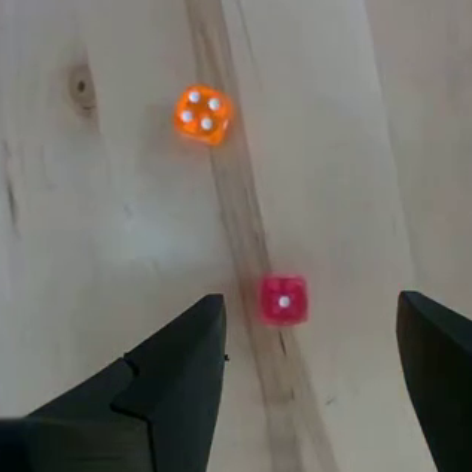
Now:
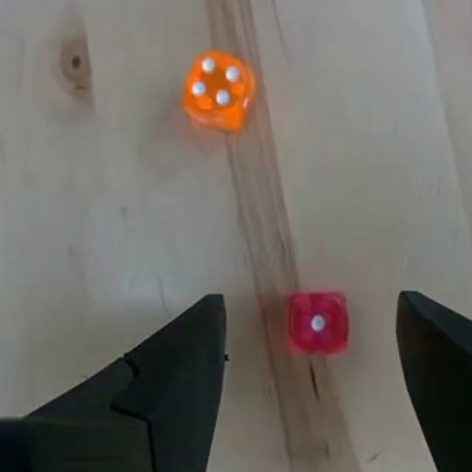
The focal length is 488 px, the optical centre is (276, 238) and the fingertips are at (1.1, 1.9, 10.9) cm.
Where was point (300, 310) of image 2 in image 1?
[271, 291]
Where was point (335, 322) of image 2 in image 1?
[298, 300]
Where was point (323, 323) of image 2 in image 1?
[289, 302]
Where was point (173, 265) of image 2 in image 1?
[169, 254]
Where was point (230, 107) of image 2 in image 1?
[213, 132]
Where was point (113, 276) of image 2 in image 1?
[122, 263]
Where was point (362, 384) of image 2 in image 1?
[320, 344]
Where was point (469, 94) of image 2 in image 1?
[408, 113]
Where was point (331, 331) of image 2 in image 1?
[295, 307]
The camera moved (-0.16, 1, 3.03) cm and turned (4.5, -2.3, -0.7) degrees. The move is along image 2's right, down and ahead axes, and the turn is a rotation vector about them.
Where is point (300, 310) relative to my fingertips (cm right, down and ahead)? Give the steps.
Match in image 1: (271, 291)
Lens distortion: small
Without the rotation = (271, 291) rotated by (-4.5, 2.3, 0.7) degrees = (290, 330)
Disparity in y = 330 - 310 = 20 px
Pixels from centre = 330 - 238 = 92 px
Depth = (focal length · move down - pixels from centre · move ahead) / disparity = (488 · 1 - 92 · 3.03) / 20 = (488 - 278.76) / 20 = 209.24 / 20 = 10.5 cm
Right of the camera = (x - centre x) · depth / focal length = (300 - 276) · 10.5 / 488 = 0.5 cm
Down from the camera = (y - centre y) · depth / focal length = (310 - 238) · 10.5 / 488 = 1.5 cm
Offset = (right, down, depth) - fingertips = (0.5, 1.5, 10.5) - (1.1, 1.9, 10.9) = (-0.6, -0.4, -0.4) cm
Between the fingers? yes
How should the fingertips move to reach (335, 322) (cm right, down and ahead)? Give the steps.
Match in image 1: (298, 300)
Lens distortion: small
Without the rotation = (298, 300) rotated by (-4.5, 2.3, 0.7) degrees = (317, 340)
Disparity in x = 317 - 335 = -18 px
Pixels from centre = 317 - 276 = 41 px
Depth = (focal length · move right - pixels from centre · move ahead) / disparity = (488 · (-0.16) - 41 · 3.03) / (-18) = (-78.08 - 124.23) / (-18) = -202.31 / (-18) = 11.2 cm
Right of the camera = (x - centre x) · depth / focal length = (335 - 276) · 11.2 / 488 = 1.4 cm
Down from the camera = (y - centre y) · depth / focal length = (322 - 238) · 11.2 / 488 = 1.9 cm
Offset = (right, down, depth) - fingertips = (1.4, 1.9, 11.2) - (1.1, 1.9, 10.9) = (0.3, 0.0, 0.3) cm
Between the fingers? yes
